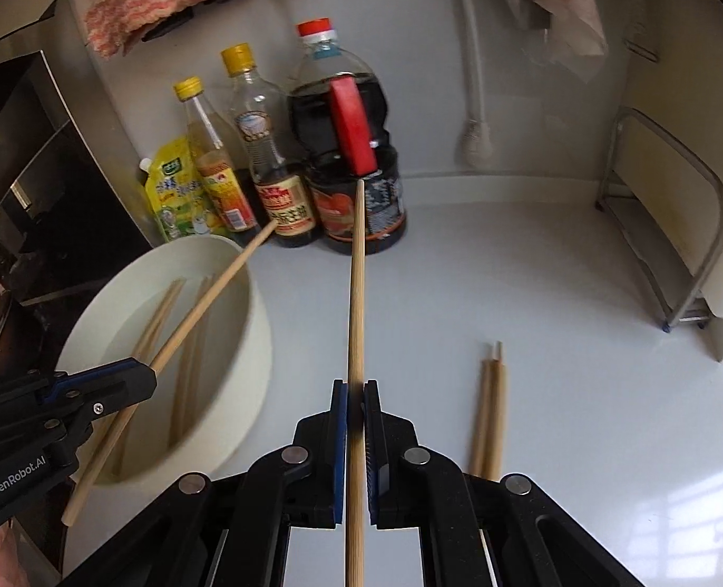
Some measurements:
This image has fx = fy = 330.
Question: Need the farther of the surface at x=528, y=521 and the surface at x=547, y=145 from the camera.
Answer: The surface at x=547, y=145.

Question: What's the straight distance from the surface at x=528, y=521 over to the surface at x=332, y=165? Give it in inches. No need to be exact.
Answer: About 12 inches.

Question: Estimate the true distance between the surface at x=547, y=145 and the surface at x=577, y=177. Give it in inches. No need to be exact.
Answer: About 3 inches.

